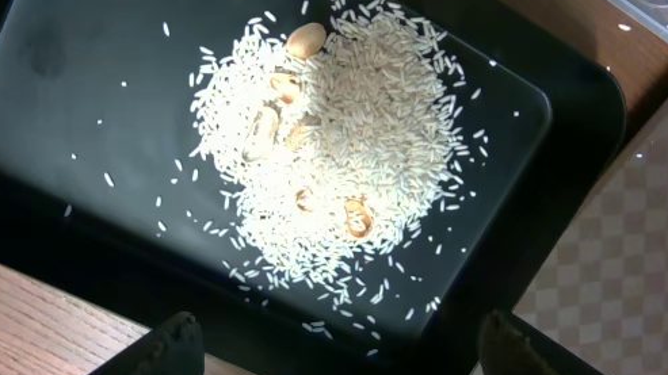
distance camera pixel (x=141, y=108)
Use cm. 20.5 centimetres.
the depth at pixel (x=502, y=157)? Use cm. 22.2 centimetres.
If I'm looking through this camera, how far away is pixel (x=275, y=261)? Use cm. 22.5 centimetres.
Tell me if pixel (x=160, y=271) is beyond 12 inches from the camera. No.
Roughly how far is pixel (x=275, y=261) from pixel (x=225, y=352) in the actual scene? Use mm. 49 millimetres.
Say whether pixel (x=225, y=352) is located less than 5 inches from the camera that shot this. No.
